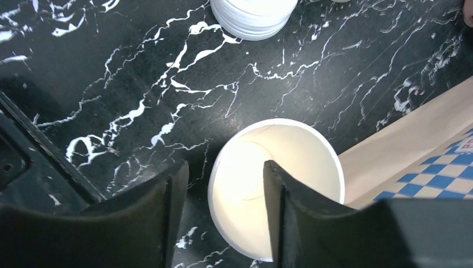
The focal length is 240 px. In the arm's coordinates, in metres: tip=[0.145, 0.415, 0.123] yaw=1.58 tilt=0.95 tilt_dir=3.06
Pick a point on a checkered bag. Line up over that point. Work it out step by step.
Checkered bag: at (439, 178)
Where the gripper would land: (224, 165)
Error right in the image ≈ 0.130 m
Error up in the image ≈ -0.010 m
Image right, in the arm's axes = (cos(yaw), sin(yaw)) = (cos(1.58), sin(1.58)) = (-0.009, 1.000)
Image up, in the arm's axes = (-sin(yaw), cos(yaw)) = (-1.000, -0.009)
Move = error right * image right + error up * image up = 0.130 * (-0.009, 1.000) + (-0.010) * (-1.000, -0.009) = (0.009, 0.130) m
New position = tip + move = (0.145, 0.415) + (0.009, 0.130) = (0.154, 0.545) m
Distance to move = sqrt(0.009^2 + 0.130^2) = 0.130 m
Lined up before moving (within 0.02 m)? 0.130 >= 0.02, so no
